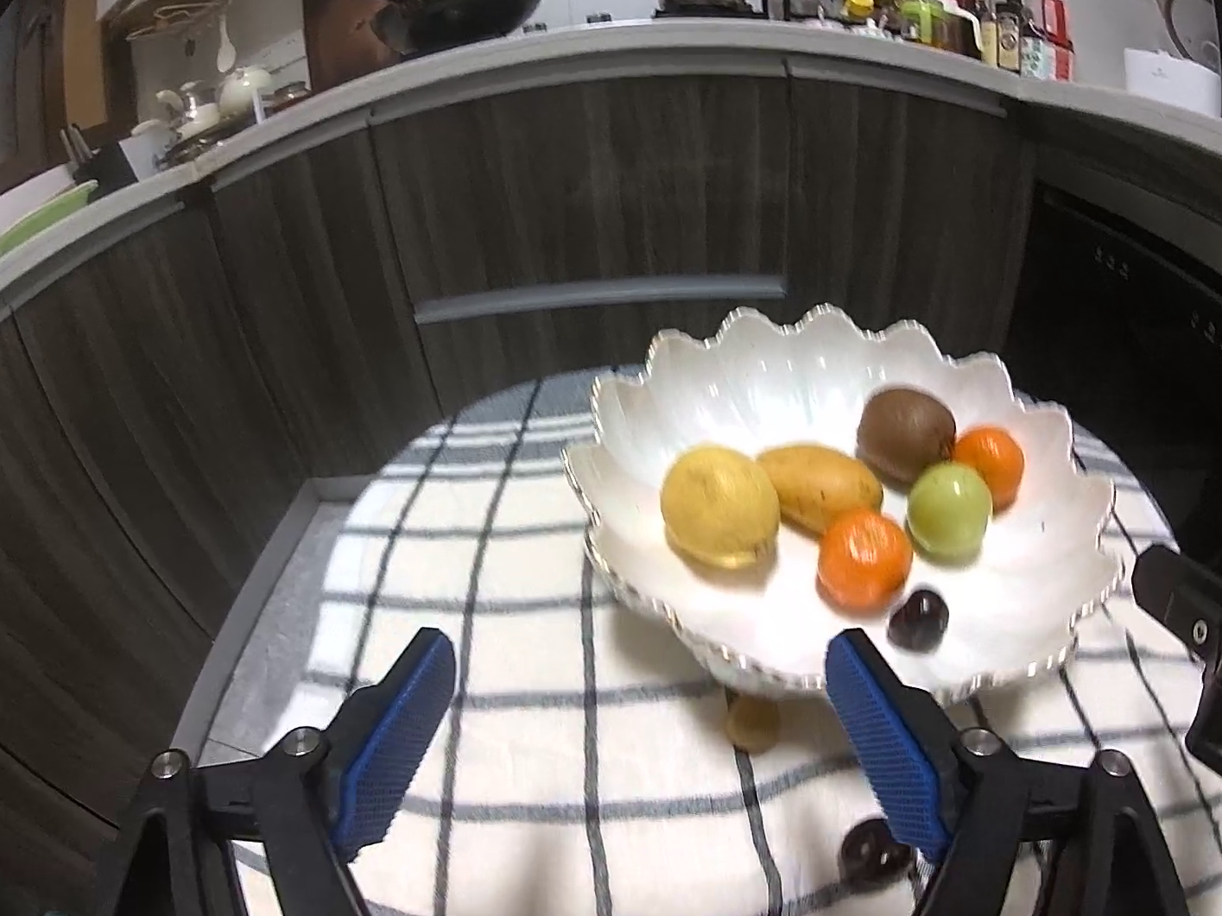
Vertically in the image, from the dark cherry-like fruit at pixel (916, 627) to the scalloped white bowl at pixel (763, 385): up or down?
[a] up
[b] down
a
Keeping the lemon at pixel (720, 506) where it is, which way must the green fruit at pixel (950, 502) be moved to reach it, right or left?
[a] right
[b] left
b
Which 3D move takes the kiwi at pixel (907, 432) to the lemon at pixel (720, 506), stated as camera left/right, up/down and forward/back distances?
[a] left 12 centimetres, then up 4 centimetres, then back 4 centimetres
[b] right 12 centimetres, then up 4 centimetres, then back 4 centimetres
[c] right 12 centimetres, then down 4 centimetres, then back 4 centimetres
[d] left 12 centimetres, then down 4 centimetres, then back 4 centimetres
d
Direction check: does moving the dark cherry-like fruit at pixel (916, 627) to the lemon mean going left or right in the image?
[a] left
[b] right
a
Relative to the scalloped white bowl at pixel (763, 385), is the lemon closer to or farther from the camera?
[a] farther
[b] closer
b
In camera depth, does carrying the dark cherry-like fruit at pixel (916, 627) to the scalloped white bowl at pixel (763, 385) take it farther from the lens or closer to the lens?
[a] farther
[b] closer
a
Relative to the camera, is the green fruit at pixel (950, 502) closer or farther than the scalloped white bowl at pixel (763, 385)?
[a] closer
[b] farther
a
